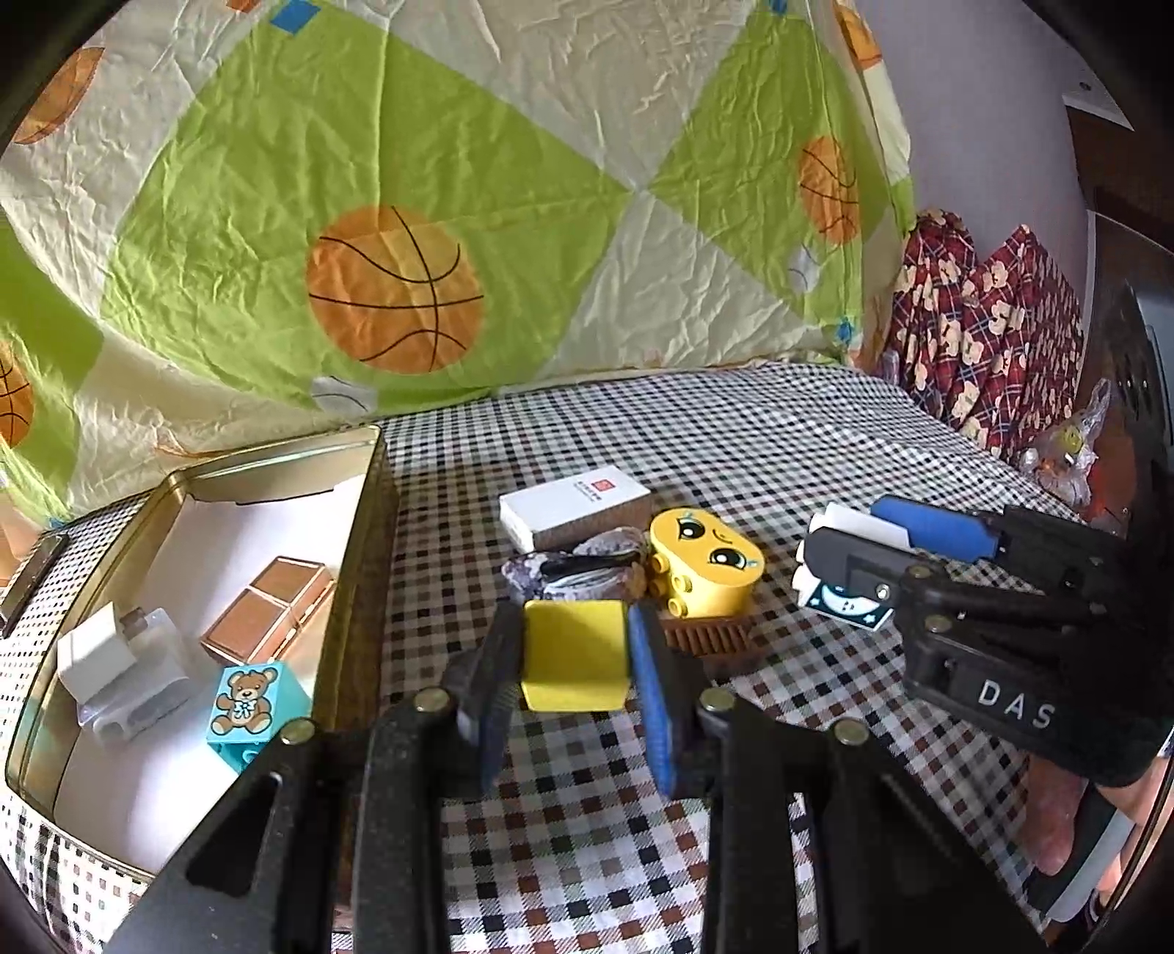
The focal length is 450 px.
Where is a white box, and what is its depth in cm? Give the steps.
Position in the image: (572, 507)
Endpoints: (502, 526), (651, 491)
Size in the image = √((651 − 502)² + (526 − 491)²) = 153 px
Real size ≈ 8.5 cm
Depth = focal length × real size ÷ size in the image = 450 × 8.5 ÷ 153 = 25.0 cm
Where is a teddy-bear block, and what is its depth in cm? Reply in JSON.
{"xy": [249, 709], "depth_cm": 11.4}
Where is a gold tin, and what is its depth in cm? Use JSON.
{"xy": [367, 507], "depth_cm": 20.9}
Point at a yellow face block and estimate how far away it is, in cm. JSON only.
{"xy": [704, 561], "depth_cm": 19.2}
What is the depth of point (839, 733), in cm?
6.2
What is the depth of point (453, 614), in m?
0.209
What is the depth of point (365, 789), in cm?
5.3
